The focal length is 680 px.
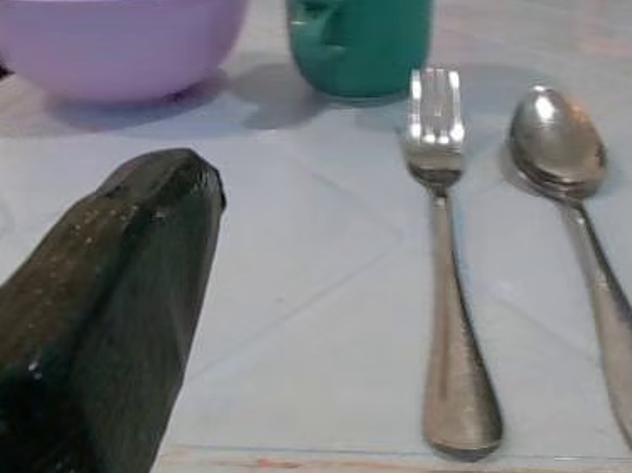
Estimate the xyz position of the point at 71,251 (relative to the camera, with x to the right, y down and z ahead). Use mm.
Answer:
(-24, 1, 73)

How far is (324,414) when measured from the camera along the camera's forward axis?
18.1 centimetres

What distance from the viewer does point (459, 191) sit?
0.918 ft

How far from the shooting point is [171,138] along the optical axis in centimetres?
33.4

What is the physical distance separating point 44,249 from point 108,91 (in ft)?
0.97

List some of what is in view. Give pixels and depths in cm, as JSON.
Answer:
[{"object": "spoon", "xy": [589, 263], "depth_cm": 22.9}, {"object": "fork", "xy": [437, 256], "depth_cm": 23.8}]

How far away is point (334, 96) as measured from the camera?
0.38 m

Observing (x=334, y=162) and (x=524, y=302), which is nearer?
(x=524, y=302)

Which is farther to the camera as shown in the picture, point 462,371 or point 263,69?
point 263,69

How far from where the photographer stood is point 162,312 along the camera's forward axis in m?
0.08

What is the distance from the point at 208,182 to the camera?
0.10 meters

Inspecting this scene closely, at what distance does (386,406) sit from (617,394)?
6.2 centimetres

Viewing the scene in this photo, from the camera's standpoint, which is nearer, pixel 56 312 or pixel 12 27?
pixel 56 312

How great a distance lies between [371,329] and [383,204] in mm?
75

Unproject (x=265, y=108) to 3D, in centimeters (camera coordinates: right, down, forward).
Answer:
(-2.7, -6.8, 36.4)

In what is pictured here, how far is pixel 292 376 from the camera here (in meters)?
0.19

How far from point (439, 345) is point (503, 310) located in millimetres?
28

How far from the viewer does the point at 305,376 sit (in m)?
0.19
